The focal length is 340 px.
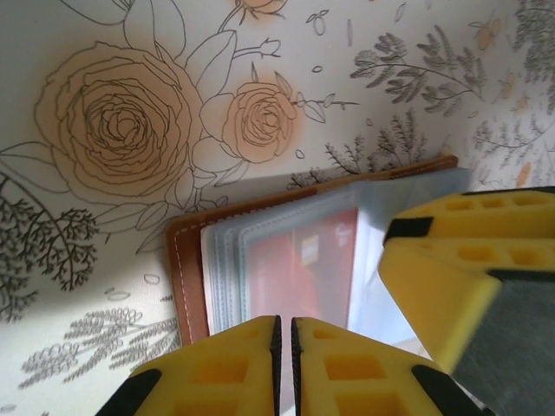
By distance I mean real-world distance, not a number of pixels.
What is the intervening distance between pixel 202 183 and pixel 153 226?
2.0 cm

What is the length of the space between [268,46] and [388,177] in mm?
84

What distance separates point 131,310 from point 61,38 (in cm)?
7.5

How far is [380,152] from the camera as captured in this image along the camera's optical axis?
15.1 cm

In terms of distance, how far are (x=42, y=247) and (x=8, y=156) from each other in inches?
0.92

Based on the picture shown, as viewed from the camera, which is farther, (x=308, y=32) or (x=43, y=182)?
(x=308, y=32)

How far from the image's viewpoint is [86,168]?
0.278 ft

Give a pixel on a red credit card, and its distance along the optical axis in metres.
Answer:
[298, 268], 0.130 metres

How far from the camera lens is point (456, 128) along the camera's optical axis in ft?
0.601

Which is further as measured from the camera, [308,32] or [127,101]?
[308,32]

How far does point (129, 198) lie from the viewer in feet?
0.306

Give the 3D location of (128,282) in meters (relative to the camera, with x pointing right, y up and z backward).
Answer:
(-0.045, -0.022, -0.101)

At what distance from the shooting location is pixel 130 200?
0.094 m

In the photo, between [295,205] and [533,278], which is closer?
[533,278]

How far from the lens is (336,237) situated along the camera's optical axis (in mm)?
138

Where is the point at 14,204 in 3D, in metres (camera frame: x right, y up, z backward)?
(-0.062, 0.001, -0.078)

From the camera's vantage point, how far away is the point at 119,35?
0.263ft

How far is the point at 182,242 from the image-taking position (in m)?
0.104
